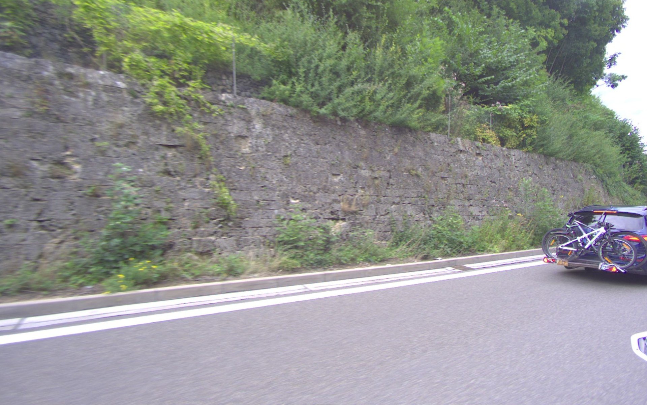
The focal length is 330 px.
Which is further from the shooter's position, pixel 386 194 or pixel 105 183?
pixel 386 194

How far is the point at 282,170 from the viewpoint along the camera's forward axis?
309 inches

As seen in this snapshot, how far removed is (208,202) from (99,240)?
77.5 inches

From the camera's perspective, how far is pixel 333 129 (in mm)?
8959

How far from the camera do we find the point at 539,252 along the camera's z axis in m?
6.58

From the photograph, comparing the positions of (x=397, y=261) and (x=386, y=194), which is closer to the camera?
(x=397, y=261)

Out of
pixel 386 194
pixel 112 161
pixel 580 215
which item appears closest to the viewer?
pixel 112 161

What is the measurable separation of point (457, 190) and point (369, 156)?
3775mm

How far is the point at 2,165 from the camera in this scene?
5.28 meters

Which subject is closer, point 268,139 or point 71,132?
point 71,132

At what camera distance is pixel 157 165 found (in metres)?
6.44

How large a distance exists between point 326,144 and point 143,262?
198 inches

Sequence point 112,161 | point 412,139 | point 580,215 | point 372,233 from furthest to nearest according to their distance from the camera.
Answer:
point 412,139 → point 372,233 → point 580,215 → point 112,161

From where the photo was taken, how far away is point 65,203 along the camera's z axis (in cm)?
558

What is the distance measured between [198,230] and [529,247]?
6.63 metres

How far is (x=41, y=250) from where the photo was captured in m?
5.26

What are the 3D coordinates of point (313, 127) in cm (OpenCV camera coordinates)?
(-33, -193, 858)

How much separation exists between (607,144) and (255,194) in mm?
23973

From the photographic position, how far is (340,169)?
874 cm

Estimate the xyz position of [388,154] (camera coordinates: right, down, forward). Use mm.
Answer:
(1831, -1428, 9803)

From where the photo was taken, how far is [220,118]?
24.2 ft

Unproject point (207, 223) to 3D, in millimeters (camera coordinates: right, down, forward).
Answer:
(-2389, 363, 6689)

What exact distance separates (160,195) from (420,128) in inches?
317
